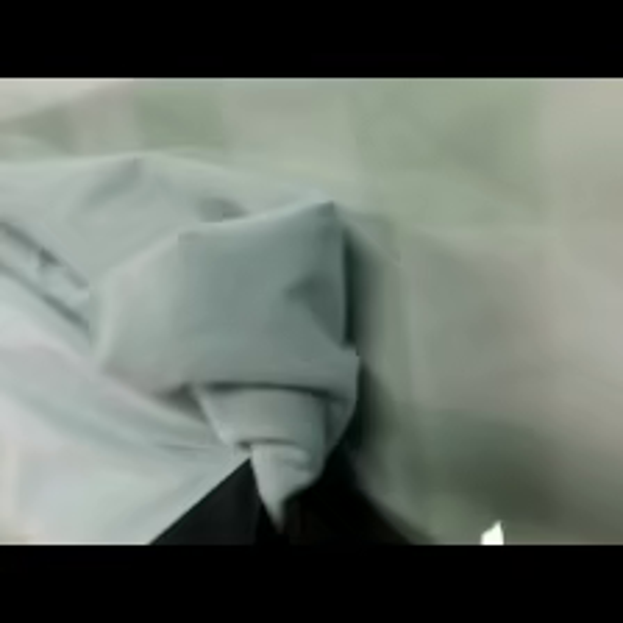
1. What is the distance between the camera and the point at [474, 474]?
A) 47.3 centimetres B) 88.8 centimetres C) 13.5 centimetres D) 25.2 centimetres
C) 13.5 centimetres
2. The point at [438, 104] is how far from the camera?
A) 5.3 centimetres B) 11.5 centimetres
B) 11.5 centimetres
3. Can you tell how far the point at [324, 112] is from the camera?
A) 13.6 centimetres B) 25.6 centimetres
A) 13.6 centimetres
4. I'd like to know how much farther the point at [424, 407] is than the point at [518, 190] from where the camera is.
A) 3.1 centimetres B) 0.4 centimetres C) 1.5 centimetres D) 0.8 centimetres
A) 3.1 centimetres
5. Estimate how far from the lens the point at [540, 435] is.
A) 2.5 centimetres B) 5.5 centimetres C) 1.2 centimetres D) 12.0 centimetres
D) 12.0 centimetres
